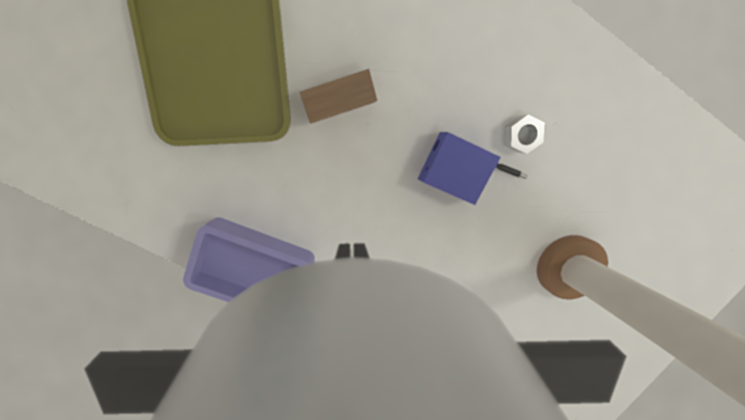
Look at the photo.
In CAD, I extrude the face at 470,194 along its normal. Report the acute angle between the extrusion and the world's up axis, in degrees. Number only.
0
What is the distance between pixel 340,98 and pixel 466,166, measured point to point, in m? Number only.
0.165
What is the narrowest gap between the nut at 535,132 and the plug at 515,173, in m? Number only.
0.020
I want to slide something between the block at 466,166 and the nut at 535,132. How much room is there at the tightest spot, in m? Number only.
0.020
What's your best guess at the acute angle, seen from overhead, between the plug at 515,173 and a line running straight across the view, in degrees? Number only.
21
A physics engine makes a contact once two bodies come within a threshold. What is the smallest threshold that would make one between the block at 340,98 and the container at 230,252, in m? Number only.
0.151
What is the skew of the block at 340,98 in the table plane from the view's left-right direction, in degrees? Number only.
16
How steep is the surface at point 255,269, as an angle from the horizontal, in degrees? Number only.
0
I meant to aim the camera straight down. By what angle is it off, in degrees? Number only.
14
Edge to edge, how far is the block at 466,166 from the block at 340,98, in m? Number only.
0.087
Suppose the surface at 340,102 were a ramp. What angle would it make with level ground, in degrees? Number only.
0
